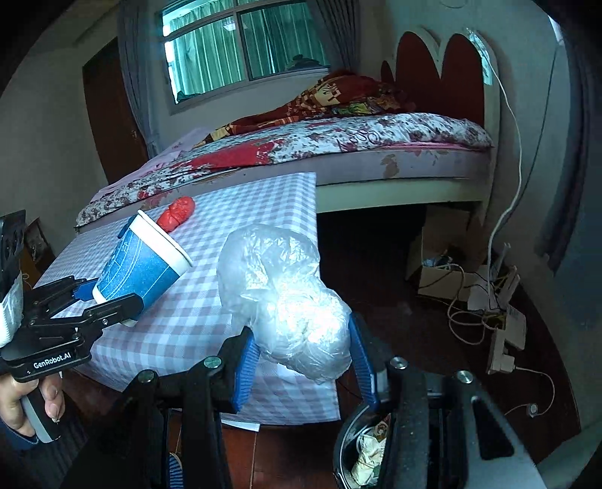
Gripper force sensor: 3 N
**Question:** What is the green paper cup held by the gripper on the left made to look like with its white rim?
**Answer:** The cup is blue, not green.

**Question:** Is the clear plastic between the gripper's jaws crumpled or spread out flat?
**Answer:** It is crumpled into a bunch.

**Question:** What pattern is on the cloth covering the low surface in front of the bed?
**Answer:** It has a checked pattern.

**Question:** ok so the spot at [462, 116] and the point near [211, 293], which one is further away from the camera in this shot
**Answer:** the spot at [462, 116]

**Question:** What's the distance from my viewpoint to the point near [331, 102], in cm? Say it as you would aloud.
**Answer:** one hundred fifteen centimetres

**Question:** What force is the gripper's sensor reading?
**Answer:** The gripper's force sensor reads 3 N.

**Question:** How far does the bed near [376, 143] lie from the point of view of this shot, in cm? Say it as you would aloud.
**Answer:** sixty centimetres

